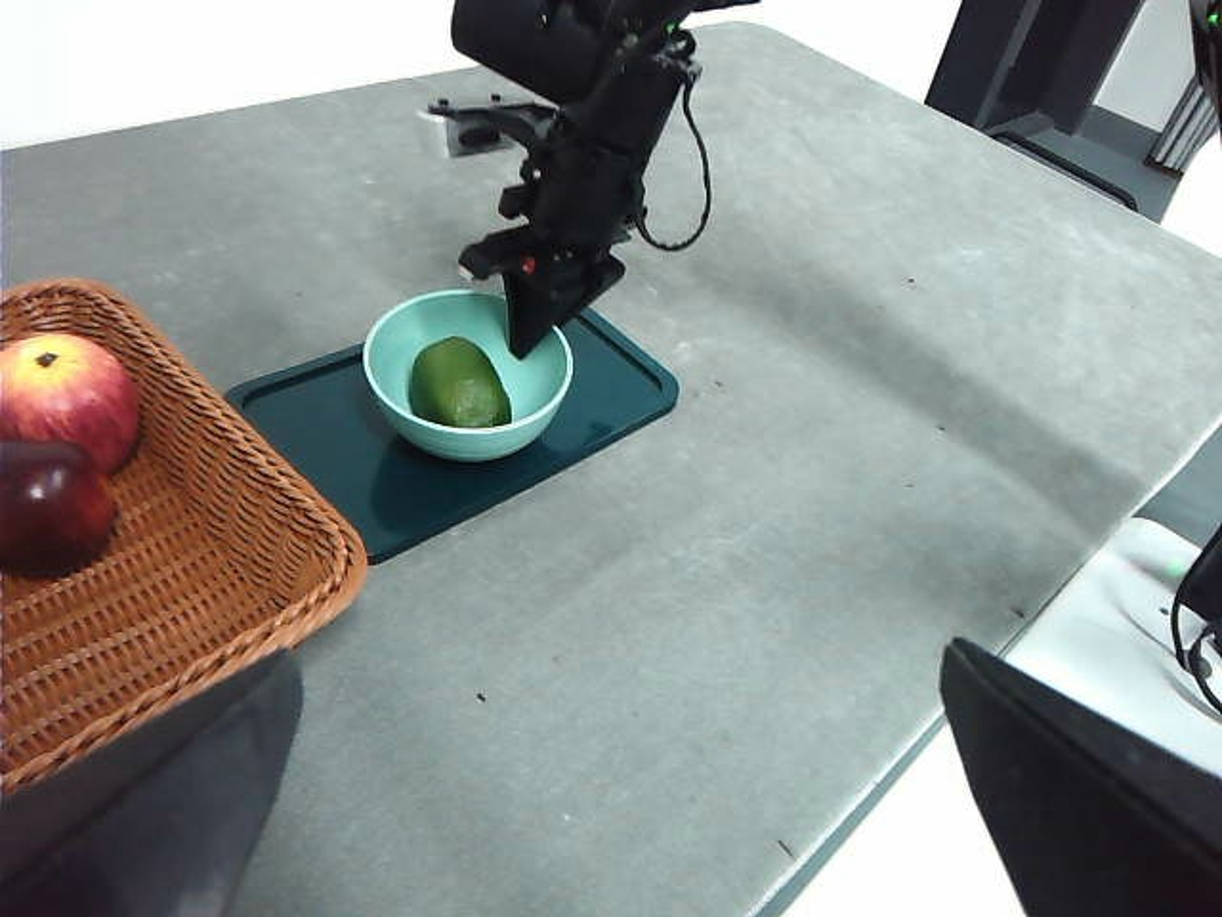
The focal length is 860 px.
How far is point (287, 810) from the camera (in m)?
0.376
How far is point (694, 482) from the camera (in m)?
0.555
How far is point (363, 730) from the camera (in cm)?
40.6
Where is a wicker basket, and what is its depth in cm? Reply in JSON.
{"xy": [231, 562], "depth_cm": 44.7}
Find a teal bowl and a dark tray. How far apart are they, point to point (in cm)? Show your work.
Teal bowl: at (537, 383), depth ≈ 55.2 cm
Dark tray: at (401, 495), depth ≈ 50.7 cm
Gap across the image ≈ 10.2 cm
Depth gap = 55.2 - 50.7 = 4.5 cm
Straight-line distance = sqrt(gap across the image^2 + depth gap^2) = sqrt(10.2^2 + 4.5^2) = 11.1 cm
